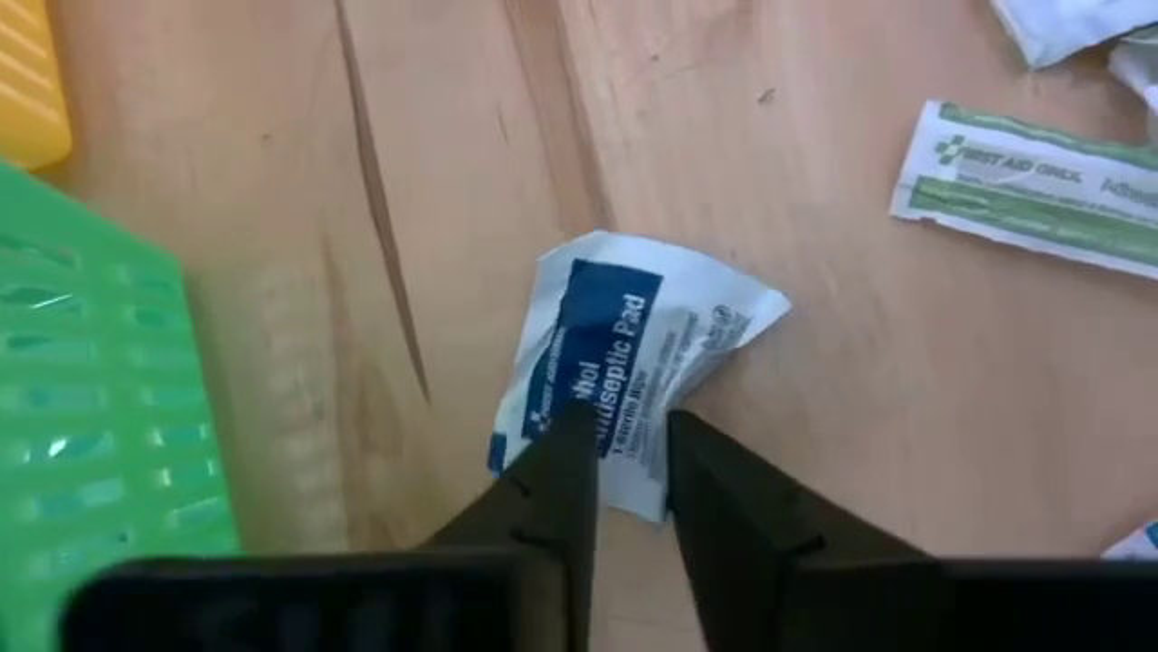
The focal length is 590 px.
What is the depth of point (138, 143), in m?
0.109
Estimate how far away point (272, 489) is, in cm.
10.3
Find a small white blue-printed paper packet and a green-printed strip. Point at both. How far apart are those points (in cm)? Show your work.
Small white blue-printed paper packet: at (645, 310), depth ≈ 9.0 cm
Green-printed strip: at (1091, 232), depth ≈ 8.9 cm
Difference in the image plane ≈ 7.0 cm
Depth difference = 9.0 - 8.9 = 0.1 cm
Distance = sqrt(difference in the image plane^2 + depth difference^2) = sqrt(7.0^2 + 0.1^2) = 7.0 cm
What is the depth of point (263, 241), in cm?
10.5
